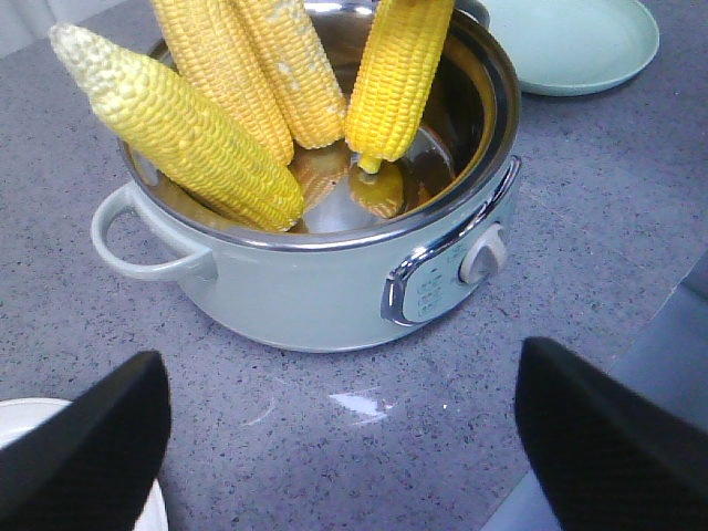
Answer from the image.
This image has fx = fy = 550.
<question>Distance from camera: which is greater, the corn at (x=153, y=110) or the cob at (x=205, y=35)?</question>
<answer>cob</answer>
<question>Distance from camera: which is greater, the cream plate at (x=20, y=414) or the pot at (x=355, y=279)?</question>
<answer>cream plate</answer>
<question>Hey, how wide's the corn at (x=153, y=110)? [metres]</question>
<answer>0.043</answer>
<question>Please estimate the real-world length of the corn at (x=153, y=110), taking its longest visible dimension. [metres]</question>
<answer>0.172</answer>
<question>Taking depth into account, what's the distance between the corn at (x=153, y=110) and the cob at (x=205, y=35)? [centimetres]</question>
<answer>9.9</answer>
